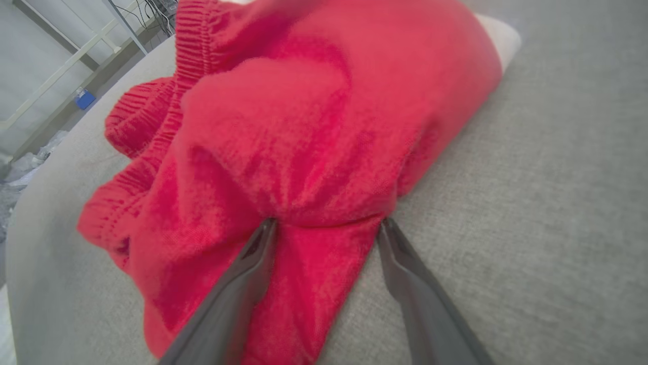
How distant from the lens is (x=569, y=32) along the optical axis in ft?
0.385

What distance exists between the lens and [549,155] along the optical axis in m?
0.091

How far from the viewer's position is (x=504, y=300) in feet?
0.243

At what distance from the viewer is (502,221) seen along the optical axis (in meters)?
0.086

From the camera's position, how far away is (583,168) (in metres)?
0.083

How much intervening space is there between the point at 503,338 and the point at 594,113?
9.4cm

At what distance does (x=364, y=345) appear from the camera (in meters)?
0.086

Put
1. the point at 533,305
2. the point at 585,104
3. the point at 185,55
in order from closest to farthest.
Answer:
the point at 533,305 < the point at 585,104 < the point at 185,55

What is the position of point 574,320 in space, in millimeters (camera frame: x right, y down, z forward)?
(68, 32, 64)

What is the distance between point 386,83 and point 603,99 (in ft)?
0.296

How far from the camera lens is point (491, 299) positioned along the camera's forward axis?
0.076 m

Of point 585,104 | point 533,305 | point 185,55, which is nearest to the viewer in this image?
point 533,305

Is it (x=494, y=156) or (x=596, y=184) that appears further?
(x=494, y=156)

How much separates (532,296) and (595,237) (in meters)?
0.026

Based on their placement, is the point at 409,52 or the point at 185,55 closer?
the point at 409,52

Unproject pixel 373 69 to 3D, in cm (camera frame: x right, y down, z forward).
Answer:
(1.7, -4.7, 8.9)

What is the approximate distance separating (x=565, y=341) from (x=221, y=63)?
0.532 feet

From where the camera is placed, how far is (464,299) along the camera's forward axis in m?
0.079

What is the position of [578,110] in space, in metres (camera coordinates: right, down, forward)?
(0.102, -0.037, 0.096)

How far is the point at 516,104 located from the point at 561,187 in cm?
4.8

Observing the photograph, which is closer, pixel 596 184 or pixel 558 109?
pixel 596 184

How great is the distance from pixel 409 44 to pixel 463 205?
0.206ft

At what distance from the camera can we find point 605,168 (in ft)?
0.263
